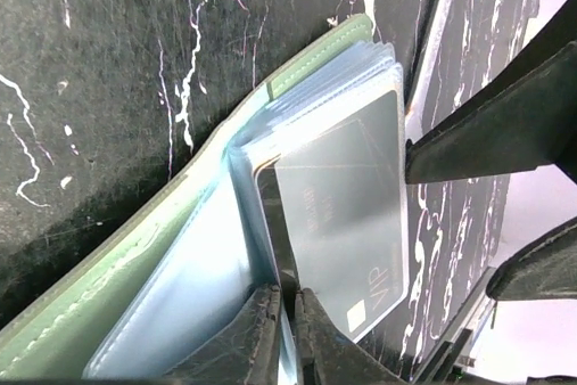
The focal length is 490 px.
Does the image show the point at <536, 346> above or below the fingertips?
The point at <536, 346> appears below the fingertips in the image.
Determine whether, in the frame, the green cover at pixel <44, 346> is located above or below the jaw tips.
In the frame, the green cover at pixel <44, 346> is below the jaw tips.
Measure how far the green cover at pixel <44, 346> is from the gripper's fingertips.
76 millimeters in a straight line.
